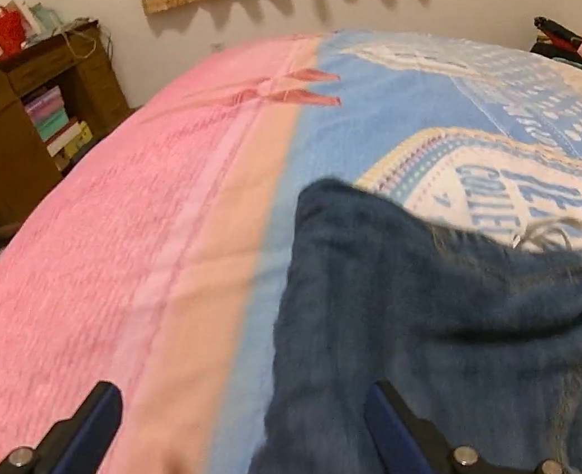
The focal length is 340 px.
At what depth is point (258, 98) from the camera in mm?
438

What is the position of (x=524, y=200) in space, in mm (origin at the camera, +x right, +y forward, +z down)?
(222, 268, -43)

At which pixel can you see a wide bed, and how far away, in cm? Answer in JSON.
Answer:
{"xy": [151, 269], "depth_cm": 21.3}

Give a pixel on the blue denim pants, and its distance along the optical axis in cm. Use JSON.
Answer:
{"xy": [419, 314], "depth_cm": 14.6}

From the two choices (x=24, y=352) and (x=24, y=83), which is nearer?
(x=24, y=352)

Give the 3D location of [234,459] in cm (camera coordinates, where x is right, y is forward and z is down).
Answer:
(-2.3, 13.0, 10.0)

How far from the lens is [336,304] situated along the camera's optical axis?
5.63 inches

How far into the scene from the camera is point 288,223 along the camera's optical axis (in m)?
0.244

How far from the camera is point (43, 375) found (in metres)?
0.152

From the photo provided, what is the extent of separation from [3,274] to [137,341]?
0.187 metres

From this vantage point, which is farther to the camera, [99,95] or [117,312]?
[99,95]

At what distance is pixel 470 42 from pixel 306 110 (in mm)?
978

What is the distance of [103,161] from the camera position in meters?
0.364

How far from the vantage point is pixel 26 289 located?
0.206 meters

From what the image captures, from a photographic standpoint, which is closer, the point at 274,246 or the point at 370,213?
the point at 370,213

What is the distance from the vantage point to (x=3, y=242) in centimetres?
119.7

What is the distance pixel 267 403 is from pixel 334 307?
2.33 inches

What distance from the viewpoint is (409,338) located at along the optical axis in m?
0.140

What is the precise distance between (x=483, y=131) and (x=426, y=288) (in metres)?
0.326
